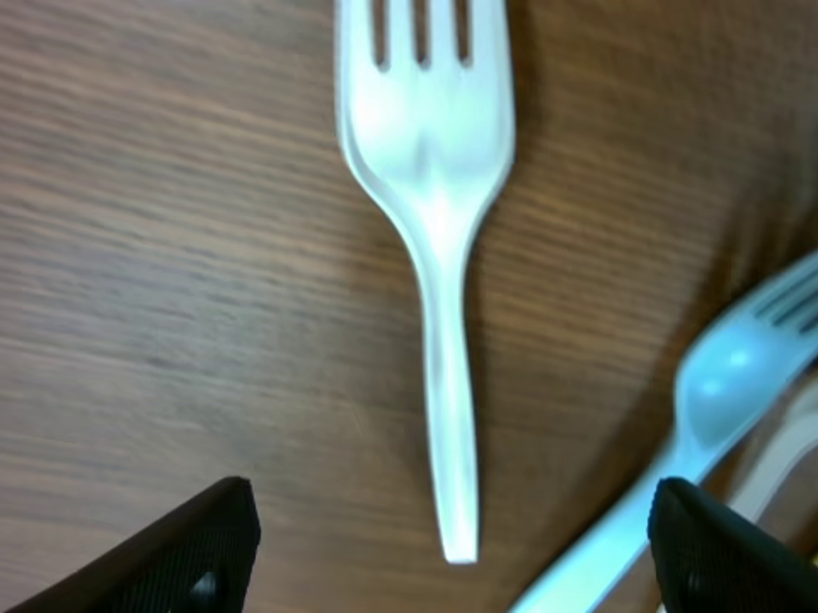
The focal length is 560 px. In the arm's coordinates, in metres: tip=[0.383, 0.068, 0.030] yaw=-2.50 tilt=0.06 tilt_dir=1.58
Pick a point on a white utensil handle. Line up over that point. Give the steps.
White utensil handle: pixel (578, 581)
Spot straight below the gripper: (461, 375)
Offset right in the image ≈ 0.036 m
Offset up in the image ≈ -0.074 m
Image right, in the arm's axes = (cos(yaw), sin(yaw)) = (cos(-2.50), sin(-2.50)) = (-0.801, -0.598)
Image up, in the arm's axes = (-sin(yaw), cos(yaw)) = (0.598, -0.801)
Move = offset right × image right + offset up × image up = 0.036 × (-0.801, -0.598) + (-0.074) × (0.598, -0.801) = (-0.073, 0.038) m
Target = tip + move = (0.383, 0.068) + (-0.073, 0.038) = (0.310, 0.106) m
Length of the move = √((-0.073)² + 0.038²) = 0.082 m
Lined up before moving (within 0.02 m)? 0.082 ≥ 0.02, so no
